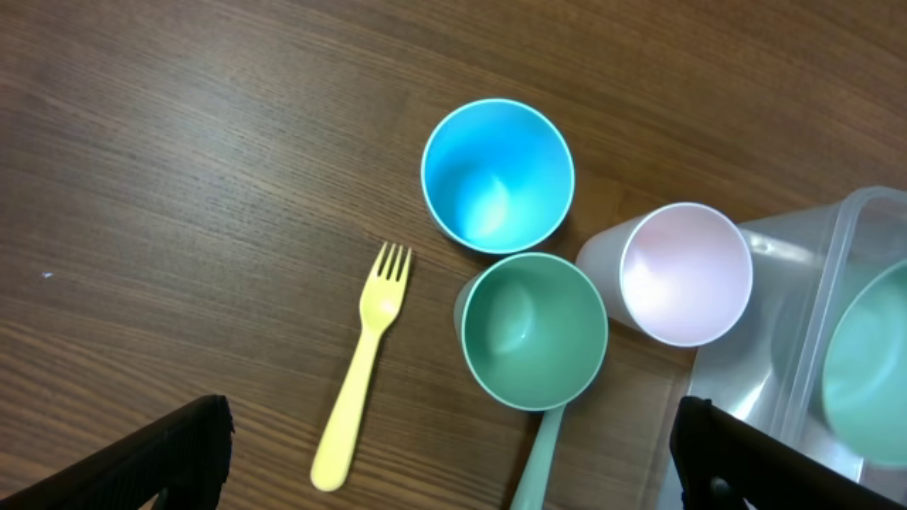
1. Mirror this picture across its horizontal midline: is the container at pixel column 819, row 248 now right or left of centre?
Right.
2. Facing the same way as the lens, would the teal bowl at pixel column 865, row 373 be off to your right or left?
Right.
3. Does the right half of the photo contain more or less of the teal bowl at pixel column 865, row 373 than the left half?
More.
